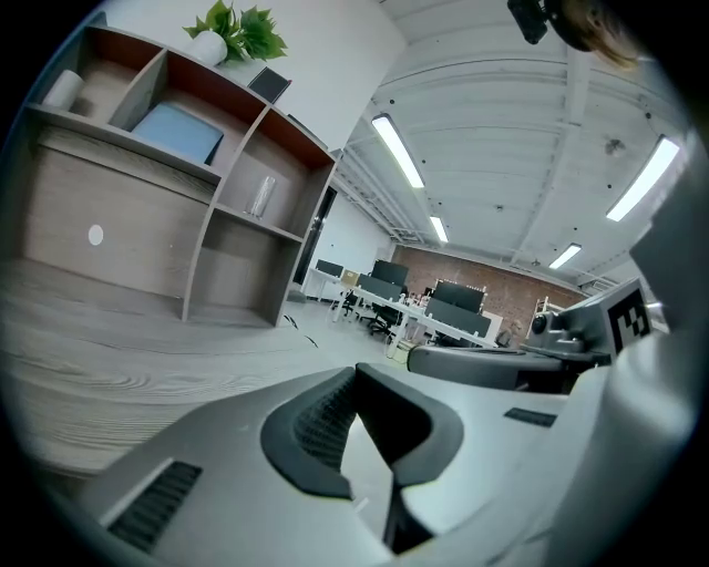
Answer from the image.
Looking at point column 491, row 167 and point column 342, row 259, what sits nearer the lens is point column 491, row 167.
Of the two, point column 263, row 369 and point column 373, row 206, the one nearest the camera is point column 263, row 369.
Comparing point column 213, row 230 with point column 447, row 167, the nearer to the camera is point column 213, row 230.
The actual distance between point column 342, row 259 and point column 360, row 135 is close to 278 cm.
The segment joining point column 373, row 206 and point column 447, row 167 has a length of 225 cm.
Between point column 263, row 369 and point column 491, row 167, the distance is 289 cm.
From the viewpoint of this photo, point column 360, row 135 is 184 cm away.
